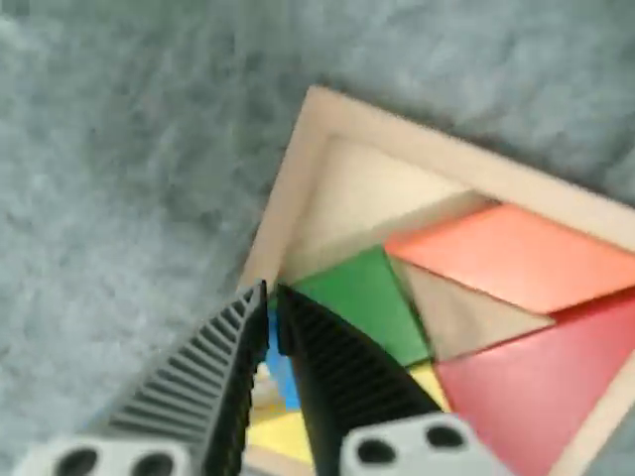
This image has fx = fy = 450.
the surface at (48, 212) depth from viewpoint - 13.7cm
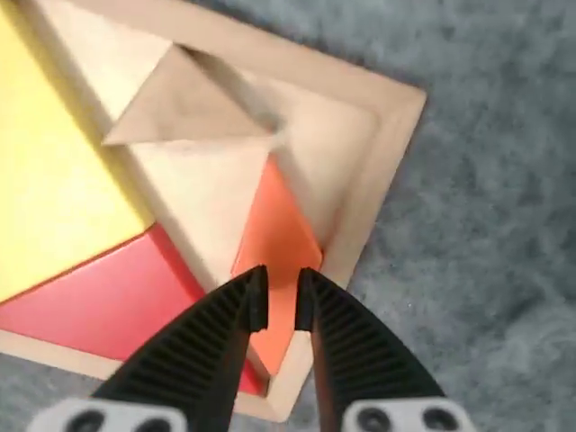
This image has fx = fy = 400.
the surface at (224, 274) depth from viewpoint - 12.9cm
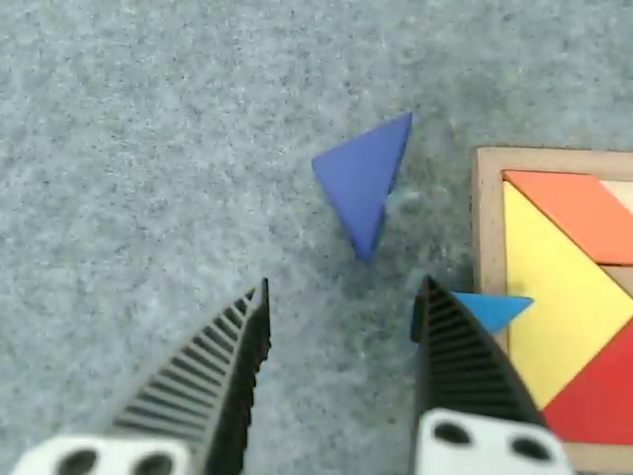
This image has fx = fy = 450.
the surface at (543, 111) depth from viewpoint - 19.5cm
